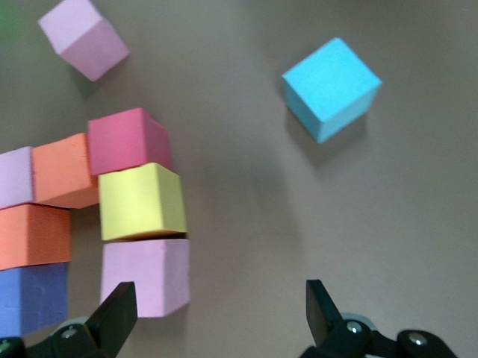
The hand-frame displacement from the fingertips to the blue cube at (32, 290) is 0.19 meters to the left, 0.06 meters down and 0.11 meters forward.
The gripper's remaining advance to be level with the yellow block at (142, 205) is 0.10 meters.
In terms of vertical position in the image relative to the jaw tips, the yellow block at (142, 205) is further up.
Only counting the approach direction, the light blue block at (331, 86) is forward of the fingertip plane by 0.10 meters.
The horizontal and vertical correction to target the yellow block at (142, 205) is 0.08 meters to the left and 0.03 meters up.
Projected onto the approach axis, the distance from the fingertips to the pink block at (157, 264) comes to 0.08 meters.
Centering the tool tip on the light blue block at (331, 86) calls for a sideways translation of 0.09 meters to the right.
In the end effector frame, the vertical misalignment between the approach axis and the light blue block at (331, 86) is 0.13 meters up.
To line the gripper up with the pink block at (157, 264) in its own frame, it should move 0.06 meters to the left and 0.02 meters down.
